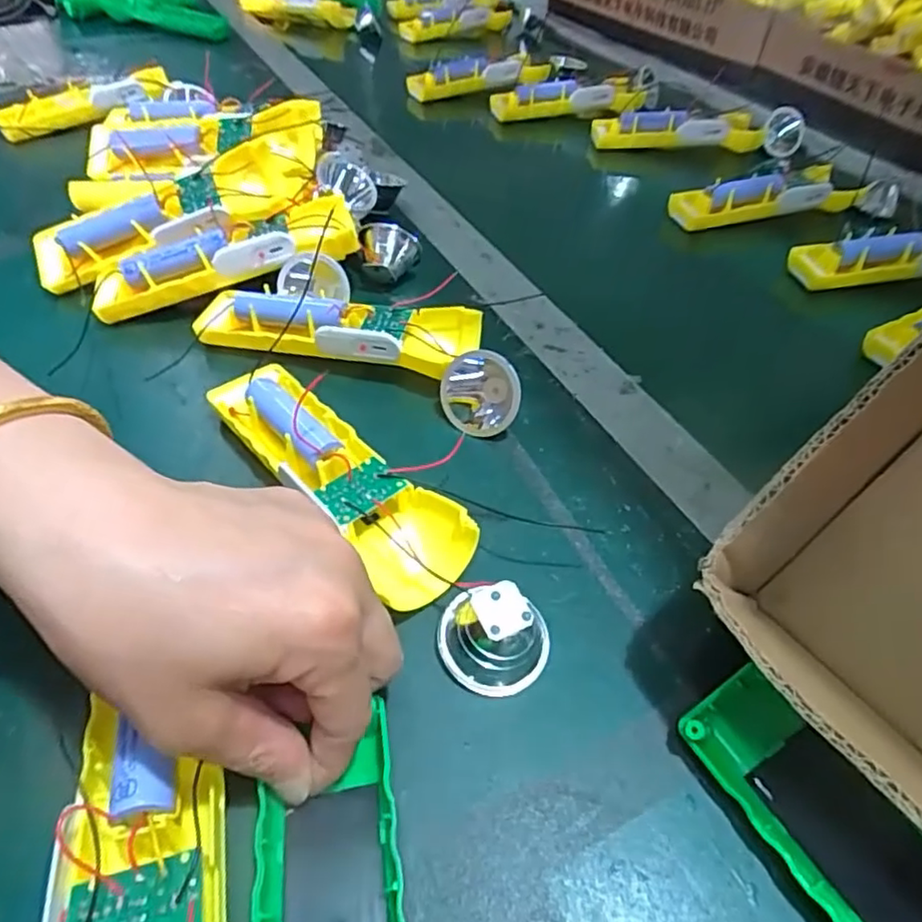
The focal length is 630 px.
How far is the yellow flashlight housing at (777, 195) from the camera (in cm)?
54.6
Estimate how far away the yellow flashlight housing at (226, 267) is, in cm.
39.2
